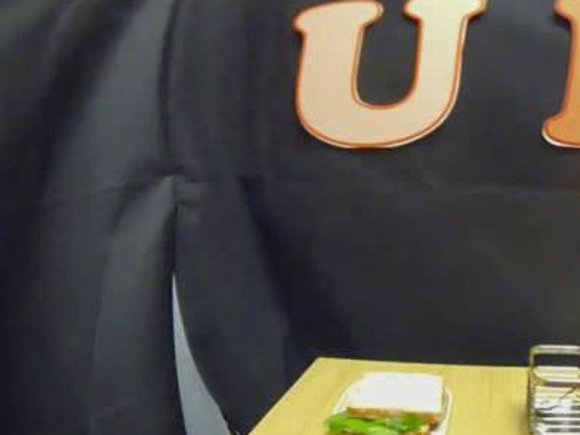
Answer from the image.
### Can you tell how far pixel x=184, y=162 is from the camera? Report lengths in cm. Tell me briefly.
84.5 cm.

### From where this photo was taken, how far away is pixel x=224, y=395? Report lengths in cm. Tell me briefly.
Pixel x=224, y=395 sits about 81.6 cm away.

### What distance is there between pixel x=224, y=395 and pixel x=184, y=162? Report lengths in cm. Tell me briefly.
I'd say 46.7 cm.

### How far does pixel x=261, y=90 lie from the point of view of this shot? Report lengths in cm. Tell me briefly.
Maybe 81.7 cm.

